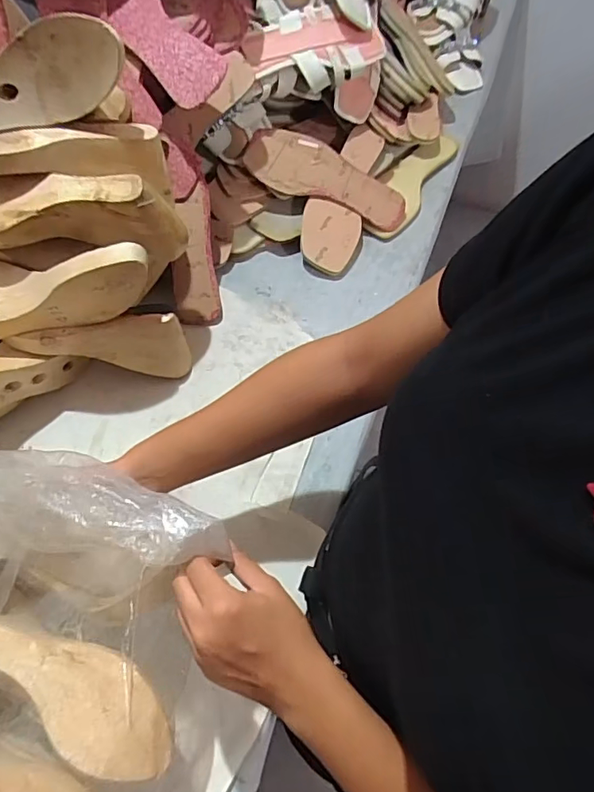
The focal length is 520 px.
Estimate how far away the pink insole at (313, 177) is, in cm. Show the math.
Opposite edges: (244, 149), (405, 208)
True size ~ 24.4 cm
Size in the image = sqrt((405 - 244)**2 + (208 - 149)**2) = 171 px
Depth = focal length * true size / size in the image = 520 * 24.4 / 171 = 74.2 cm
